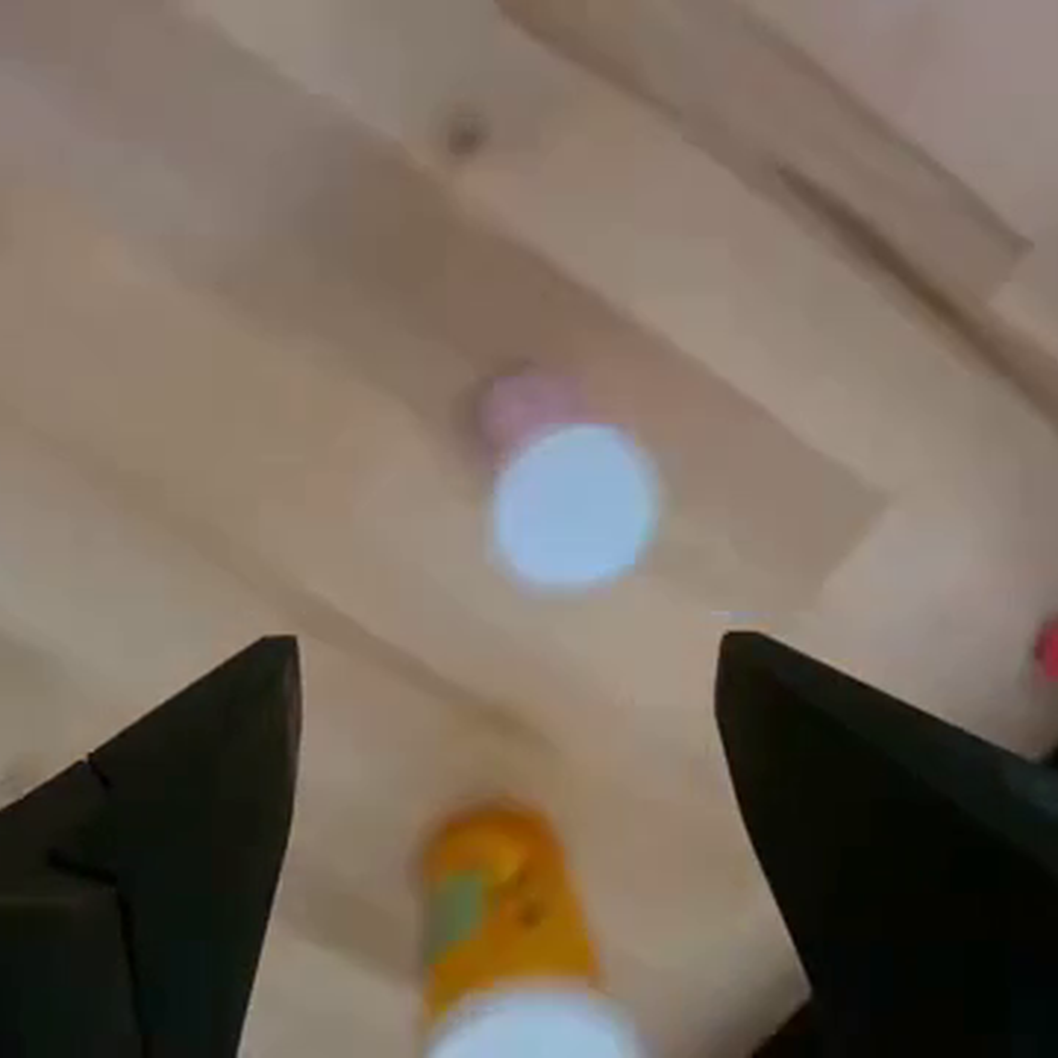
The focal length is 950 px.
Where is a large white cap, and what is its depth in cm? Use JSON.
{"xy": [548, 1018], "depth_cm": 17.7}
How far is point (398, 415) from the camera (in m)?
0.20
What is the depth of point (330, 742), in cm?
22.9
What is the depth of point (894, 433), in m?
0.21
